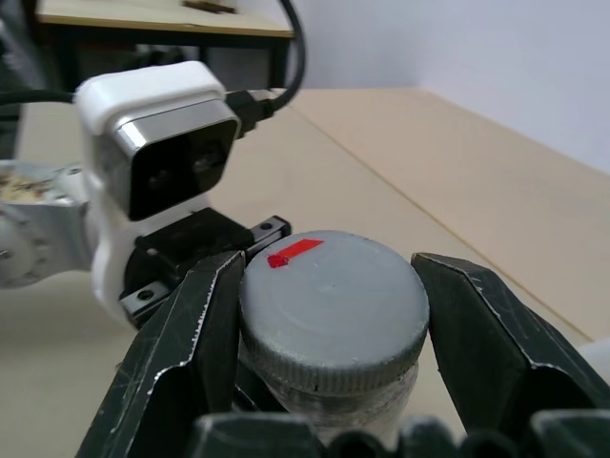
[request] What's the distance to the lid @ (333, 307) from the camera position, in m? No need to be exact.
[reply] It's roughly 0.09m from the lens.
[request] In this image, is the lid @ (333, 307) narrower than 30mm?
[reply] No.
